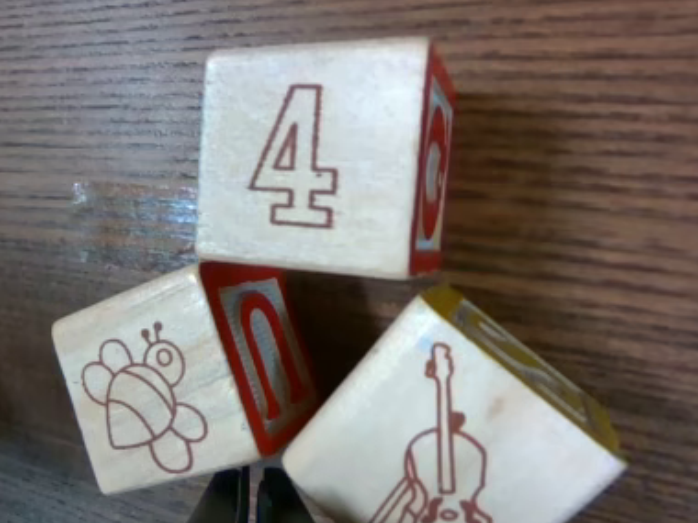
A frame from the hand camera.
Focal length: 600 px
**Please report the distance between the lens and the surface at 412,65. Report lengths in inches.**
2.9 in

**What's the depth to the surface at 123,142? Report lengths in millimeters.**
119 mm

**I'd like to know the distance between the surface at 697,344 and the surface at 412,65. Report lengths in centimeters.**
5.9 cm

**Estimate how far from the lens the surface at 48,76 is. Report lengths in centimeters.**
12.4 cm

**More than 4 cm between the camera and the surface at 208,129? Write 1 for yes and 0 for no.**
1

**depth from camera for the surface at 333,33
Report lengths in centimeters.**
10.6 cm

